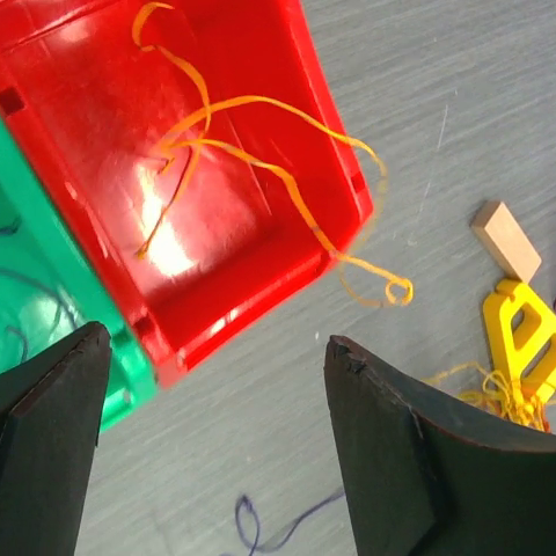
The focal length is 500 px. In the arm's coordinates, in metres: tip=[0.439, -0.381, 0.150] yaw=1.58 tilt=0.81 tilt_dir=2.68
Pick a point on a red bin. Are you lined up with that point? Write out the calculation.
Red bin: pixel (90, 95)
Going straight down, the gripper lands at: (162, 307)
Gap right in the picture ~ -0.009 m
Gap up in the picture ~ 0.089 m
Picture right, in the arm's axes = (cos(yaw), sin(yaw)) = (cos(1.58), sin(1.58)) = (-0.009, 1.000)
Picture up, in the arm's axes = (-sin(yaw), cos(yaw)) = (-1.000, -0.009)
Move = gap right * picture right + gap up * picture up = -0.009 * (-0.009, 1.000) + 0.089 * (-1.000, -0.009) = (-0.089, -0.010) m
Goal = tip + move = (0.439, -0.381) + (-0.089, -0.010) = (0.350, -0.391) m
Distance to move = sqrt((-0.089)**2 + (-0.010)**2) = 0.090 m
Lined up (within 0.02 m)? 0.090 >= 0.02, so no
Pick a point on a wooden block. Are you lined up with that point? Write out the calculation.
Wooden block: pixel (497, 228)
Going straight down, the gripper lands at: (162, 307)
Gap right in the picture ~ 0.279 m
Gap up in the picture ~ 0.018 m
Picture right, in the arm's axes = (cos(yaw), sin(yaw)) = (cos(1.58), sin(1.58)) = (-0.009, 1.000)
Picture up, in the arm's axes = (-sin(yaw), cos(yaw)) = (-1.000, -0.009)
Move = gap right * picture right + gap up * picture up = 0.279 * (-0.009, 1.000) + 0.018 * (-1.000, -0.009) = (-0.021, 0.279) m
Goal = tip + move = (0.439, -0.381) + (-0.021, 0.279) = (0.418, -0.102) m
Distance to move = sqrt((-0.021)**2 + 0.279**2) = 0.280 m
Lined up (within 0.02 m)? 0.280 >= 0.02, so no
